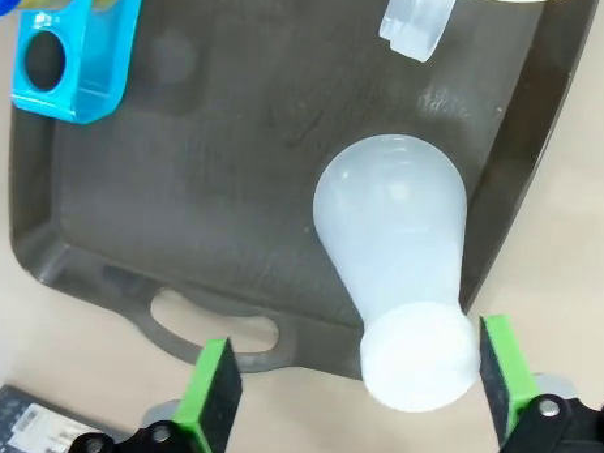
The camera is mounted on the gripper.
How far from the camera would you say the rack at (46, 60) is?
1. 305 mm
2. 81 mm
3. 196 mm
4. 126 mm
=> 3
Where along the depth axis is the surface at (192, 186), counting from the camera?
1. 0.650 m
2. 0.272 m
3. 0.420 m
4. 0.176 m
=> 2
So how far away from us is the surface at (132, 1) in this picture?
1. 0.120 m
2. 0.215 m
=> 2
